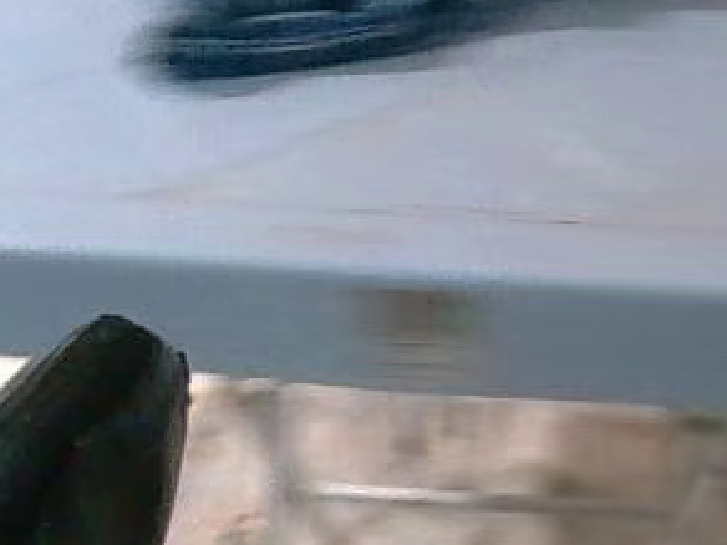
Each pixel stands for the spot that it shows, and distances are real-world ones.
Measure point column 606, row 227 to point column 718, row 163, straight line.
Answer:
61 millimetres
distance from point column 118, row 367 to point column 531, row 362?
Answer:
216 millimetres
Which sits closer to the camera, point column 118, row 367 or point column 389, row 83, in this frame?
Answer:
Point column 118, row 367
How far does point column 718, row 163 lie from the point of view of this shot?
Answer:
324 millimetres
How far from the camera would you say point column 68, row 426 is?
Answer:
76 millimetres
